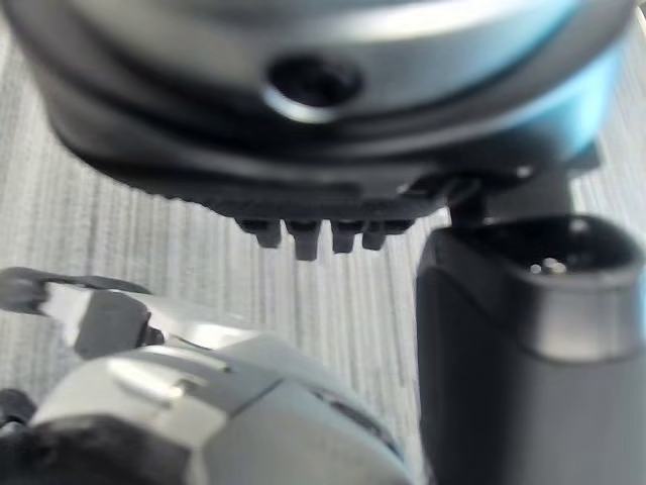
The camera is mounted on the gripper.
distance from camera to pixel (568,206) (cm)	5.1
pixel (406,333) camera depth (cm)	71.9
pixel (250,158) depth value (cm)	4.8
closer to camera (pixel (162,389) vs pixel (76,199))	pixel (162,389)
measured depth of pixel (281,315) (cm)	59.9
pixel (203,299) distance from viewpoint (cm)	54.8
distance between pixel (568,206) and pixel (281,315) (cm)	58.1
